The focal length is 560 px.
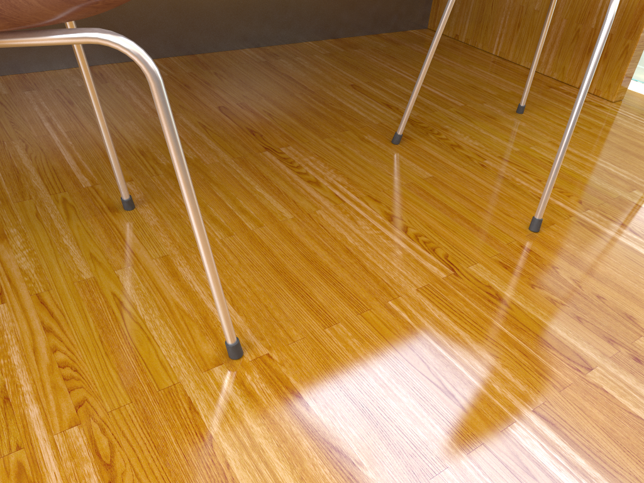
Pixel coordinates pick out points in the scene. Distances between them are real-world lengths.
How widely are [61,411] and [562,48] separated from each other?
1.55m

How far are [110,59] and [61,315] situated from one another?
0.92 meters

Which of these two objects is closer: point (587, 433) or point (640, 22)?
point (587, 433)

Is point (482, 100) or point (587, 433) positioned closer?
point (587, 433)

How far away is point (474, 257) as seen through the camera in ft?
2.83

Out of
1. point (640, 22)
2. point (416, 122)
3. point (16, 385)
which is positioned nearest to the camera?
point (16, 385)

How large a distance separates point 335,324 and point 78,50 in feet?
1.54

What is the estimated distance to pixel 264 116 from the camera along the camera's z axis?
1.23 metres

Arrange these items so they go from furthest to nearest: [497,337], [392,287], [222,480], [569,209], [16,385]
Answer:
[569,209] > [392,287] > [497,337] > [16,385] > [222,480]

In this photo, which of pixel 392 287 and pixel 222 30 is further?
pixel 222 30

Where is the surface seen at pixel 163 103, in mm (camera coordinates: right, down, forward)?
(-134, -116, 470)

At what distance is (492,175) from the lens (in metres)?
1.09

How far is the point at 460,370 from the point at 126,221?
537 millimetres

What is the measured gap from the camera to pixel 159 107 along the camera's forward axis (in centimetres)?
47

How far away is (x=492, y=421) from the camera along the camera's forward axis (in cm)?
61

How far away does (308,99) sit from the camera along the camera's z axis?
52.4 inches

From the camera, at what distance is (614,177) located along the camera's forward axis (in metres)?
1.13

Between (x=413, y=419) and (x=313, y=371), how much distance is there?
125mm

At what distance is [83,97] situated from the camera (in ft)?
4.01

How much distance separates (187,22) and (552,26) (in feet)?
3.32

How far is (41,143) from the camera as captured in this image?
3.40 feet

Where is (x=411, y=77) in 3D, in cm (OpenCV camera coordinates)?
(24, -45, 152)

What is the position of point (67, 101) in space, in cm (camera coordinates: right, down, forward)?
(-55, -30, 120)
